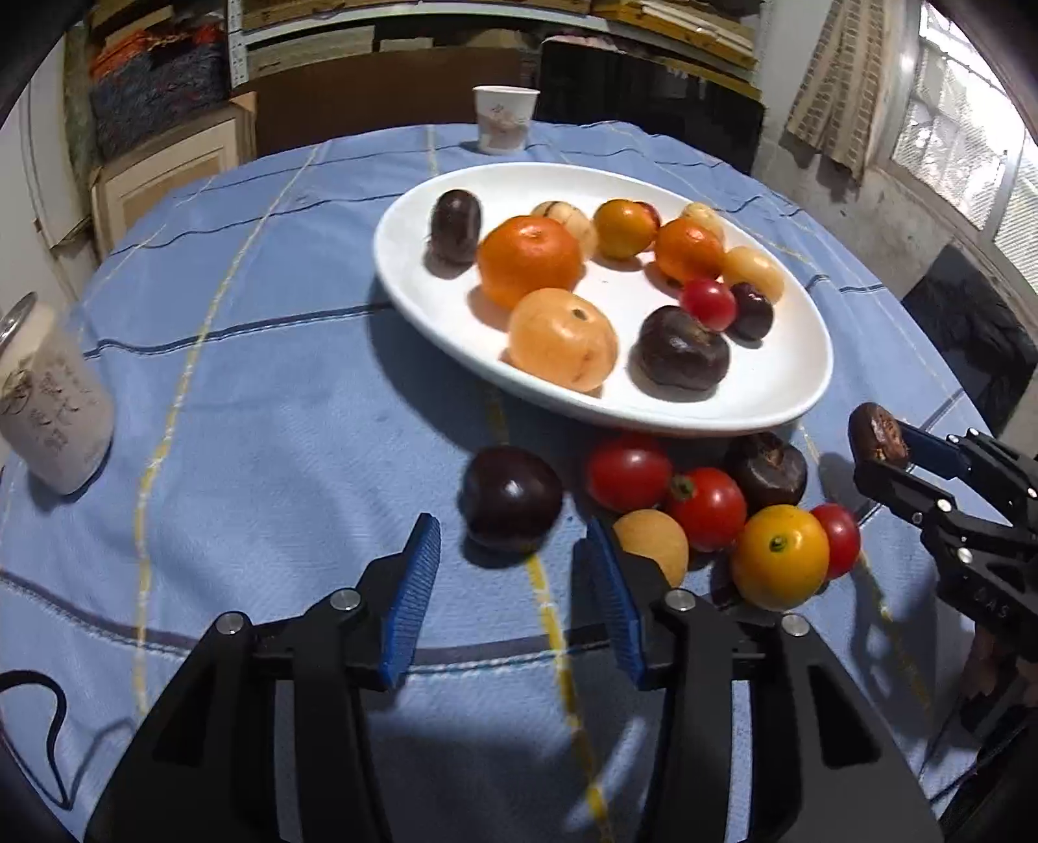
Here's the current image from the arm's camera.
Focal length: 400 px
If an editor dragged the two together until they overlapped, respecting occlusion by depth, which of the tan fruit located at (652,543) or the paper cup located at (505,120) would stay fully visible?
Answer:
the tan fruit
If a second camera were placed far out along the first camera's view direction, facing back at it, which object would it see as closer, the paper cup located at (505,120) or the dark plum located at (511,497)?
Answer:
the paper cup
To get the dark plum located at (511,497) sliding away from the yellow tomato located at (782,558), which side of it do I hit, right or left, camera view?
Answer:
right
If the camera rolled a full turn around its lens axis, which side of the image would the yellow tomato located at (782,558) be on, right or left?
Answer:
right
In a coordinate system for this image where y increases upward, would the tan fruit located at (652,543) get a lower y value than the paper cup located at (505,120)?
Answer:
yes
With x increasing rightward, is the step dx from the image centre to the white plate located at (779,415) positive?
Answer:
yes
